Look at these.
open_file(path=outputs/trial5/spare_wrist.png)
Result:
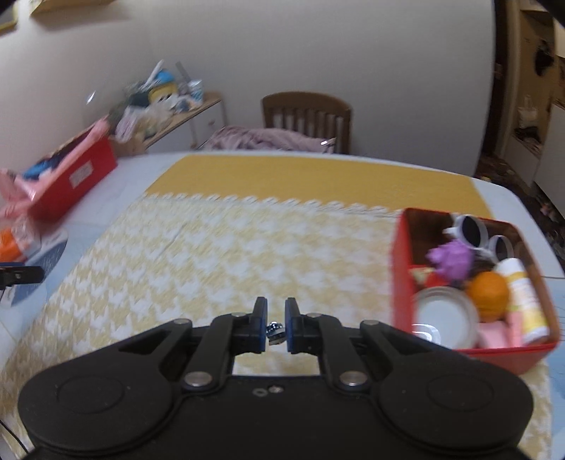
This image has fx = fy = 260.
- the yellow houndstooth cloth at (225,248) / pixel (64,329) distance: 271 mm
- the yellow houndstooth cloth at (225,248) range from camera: 356 mm
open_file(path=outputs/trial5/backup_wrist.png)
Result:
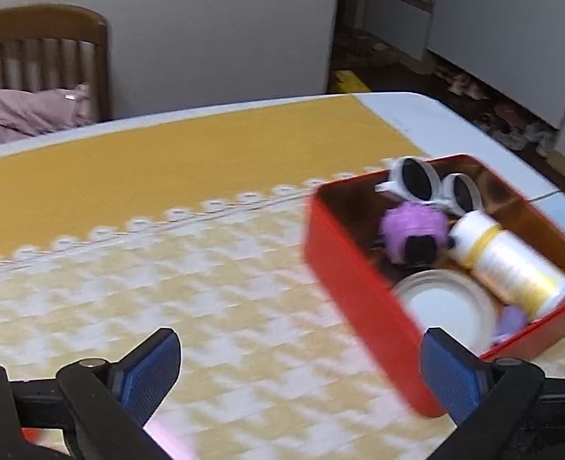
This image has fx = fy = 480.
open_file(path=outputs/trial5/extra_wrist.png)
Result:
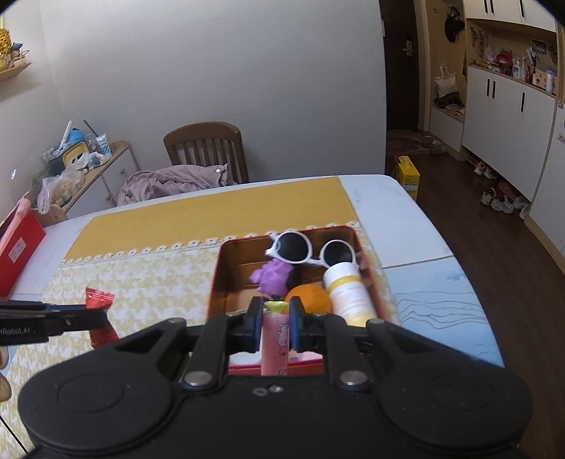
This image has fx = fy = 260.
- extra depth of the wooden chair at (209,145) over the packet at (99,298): 968 mm
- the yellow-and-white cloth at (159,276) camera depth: 408 mm
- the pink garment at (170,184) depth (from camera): 1051 mm
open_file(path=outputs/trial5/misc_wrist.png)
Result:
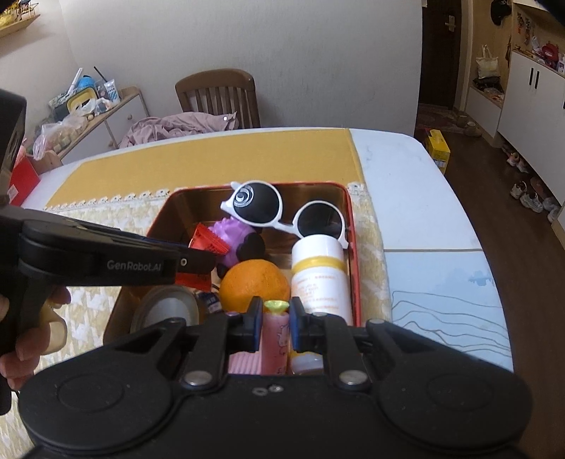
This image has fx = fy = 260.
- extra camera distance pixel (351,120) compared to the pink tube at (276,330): 947 mm
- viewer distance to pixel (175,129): 938 mm
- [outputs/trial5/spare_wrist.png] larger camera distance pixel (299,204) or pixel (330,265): pixel (299,204)
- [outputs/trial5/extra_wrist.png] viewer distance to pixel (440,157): 2185 mm
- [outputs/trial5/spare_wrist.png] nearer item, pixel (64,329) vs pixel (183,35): pixel (64,329)
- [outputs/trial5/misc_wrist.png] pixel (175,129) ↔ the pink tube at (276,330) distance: 1033 mm
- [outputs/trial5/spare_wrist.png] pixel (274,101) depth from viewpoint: 1064 mm
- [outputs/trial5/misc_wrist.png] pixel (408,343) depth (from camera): 74 mm
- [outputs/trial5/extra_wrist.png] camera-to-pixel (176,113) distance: 1089 mm
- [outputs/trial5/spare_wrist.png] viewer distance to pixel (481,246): 248 mm
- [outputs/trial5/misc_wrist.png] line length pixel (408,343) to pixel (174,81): 1305 mm
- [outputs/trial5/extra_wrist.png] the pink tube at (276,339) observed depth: 122 mm
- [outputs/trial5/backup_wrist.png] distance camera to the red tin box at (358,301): 328 mm
